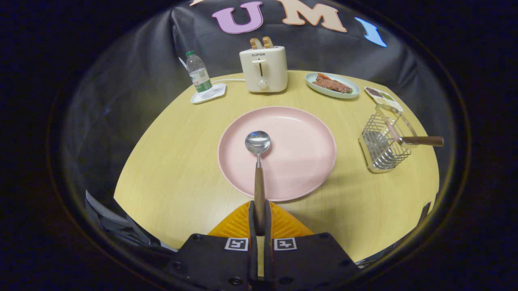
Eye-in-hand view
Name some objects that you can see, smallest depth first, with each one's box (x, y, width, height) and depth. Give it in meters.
1. pink plate: [218, 107, 119, 94]; 0.231 m
2. white toaster: [240, 46, 48, 47]; 0.307 m
3. plastic bottle: [186, 51, 26, 42]; 0.328 m
4. cooked steak: [312, 75, 40, 18]; 0.340 m
5. light green plate: [305, 72, 55, 27]; 0.429 m
6. white small tray: [191, 83, 35, 21]; 0.474 m

